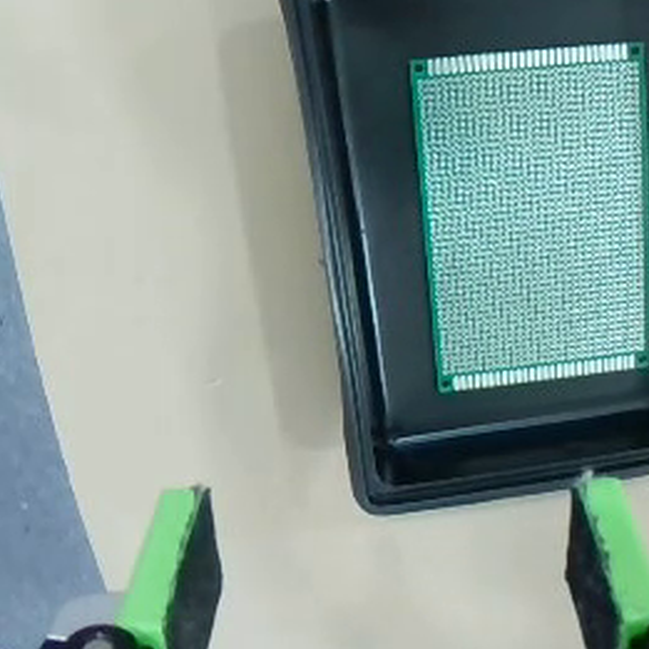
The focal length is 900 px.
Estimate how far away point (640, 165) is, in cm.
29.9
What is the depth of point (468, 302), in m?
0.31
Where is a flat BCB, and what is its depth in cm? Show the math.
Location: (535, 215)
Edge pixels: (525, 52), (553, 379)
Apparent size = √((553 − 525)² + (379 − 52)²) = 328 px
Real size ≈ 11.8 cm
Distance = focal length × real size ÷ apparent size = 900 × 11.8 ÷ 328 = 32.4 cm
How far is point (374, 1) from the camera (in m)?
0.28
